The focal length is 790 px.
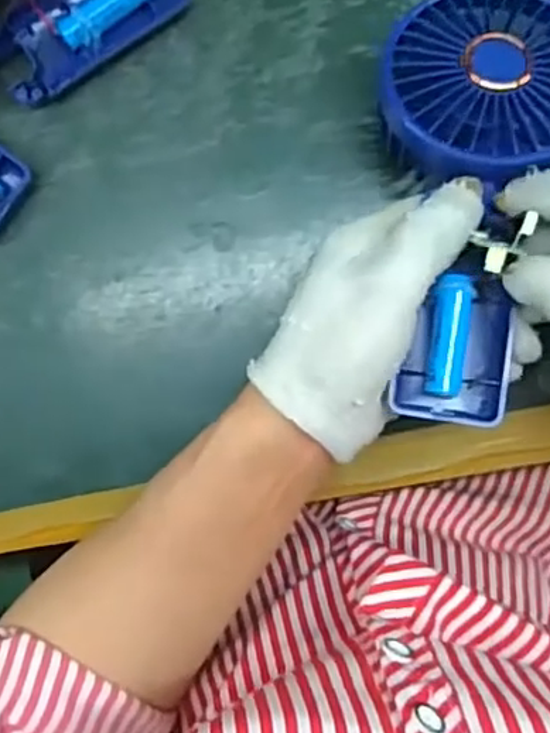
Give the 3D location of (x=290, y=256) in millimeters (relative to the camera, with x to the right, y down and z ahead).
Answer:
(7, -53, 380)

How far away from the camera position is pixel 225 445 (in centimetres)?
32.0

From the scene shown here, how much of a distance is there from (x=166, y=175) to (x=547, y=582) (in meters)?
0.313

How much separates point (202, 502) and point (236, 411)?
0.040 meters

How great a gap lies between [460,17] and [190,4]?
0.126m

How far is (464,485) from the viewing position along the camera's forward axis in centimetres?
50.7

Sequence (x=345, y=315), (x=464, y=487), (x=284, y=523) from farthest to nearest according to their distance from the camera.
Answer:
(x=464, y=487) → (x=284, y=523) → (x=345, y=315)

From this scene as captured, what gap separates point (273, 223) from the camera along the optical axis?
1.246 ft

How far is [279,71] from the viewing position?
0.377 meters

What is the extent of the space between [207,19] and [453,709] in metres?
0.314

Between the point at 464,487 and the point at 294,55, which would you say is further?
the point at 464,487

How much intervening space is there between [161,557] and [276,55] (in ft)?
0.783

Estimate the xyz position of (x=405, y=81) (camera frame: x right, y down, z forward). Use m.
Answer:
(0.053, -0.117, 0.327)

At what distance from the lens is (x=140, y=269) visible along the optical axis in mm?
377

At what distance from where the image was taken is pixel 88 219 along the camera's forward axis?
0.375 meters

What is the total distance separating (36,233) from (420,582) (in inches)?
9.47

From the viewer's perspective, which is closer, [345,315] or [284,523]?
[345,315]

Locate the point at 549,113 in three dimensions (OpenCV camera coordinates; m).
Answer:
(0.108, -0.101, 0.321)

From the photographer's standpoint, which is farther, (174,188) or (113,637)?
(174,188)

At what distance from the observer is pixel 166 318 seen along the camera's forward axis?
37.7 cm

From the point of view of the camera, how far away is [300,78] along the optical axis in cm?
37.8

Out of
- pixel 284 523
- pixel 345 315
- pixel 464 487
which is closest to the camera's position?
pixel 345 315

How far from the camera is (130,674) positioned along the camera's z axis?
33.3cm
